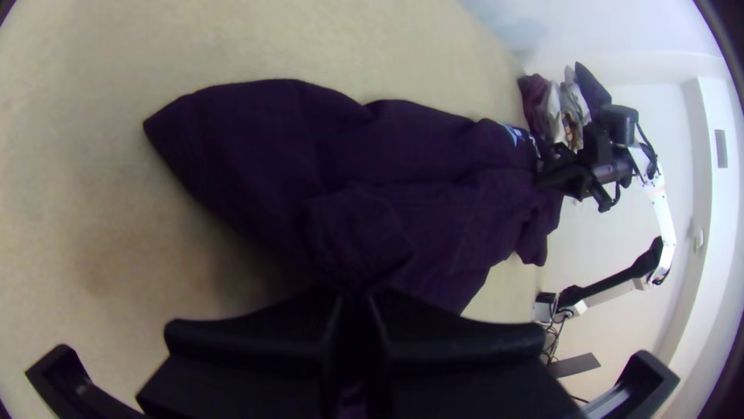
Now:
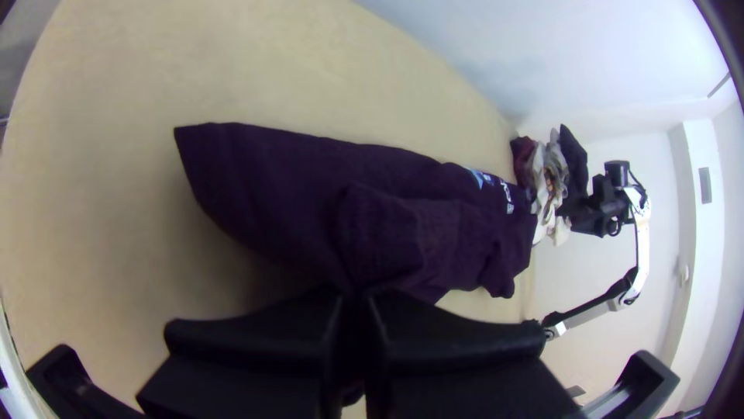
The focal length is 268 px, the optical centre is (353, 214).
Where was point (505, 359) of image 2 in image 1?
on the gripper
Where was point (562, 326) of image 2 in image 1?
[582, 304]
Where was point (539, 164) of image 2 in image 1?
[555, 107]
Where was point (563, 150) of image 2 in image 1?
[583, 92]
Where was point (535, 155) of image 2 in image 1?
[550, 97]
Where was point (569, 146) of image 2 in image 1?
[590, 87]
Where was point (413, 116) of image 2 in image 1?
[363, 33]
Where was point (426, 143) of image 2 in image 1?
[391, 76]
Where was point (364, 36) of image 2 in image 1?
out of view
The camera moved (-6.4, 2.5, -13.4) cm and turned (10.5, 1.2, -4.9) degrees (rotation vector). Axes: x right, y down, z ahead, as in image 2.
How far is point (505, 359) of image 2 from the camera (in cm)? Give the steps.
Same point in image 1: it moves with the camera, so can't triangulate
Depth by eye ≈ 4.1 cm
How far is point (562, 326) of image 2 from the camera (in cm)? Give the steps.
Same point in image 1: (582, 304)
Lens distortion: too large to triangulate
Depth by eye ≈ 55.0 cm
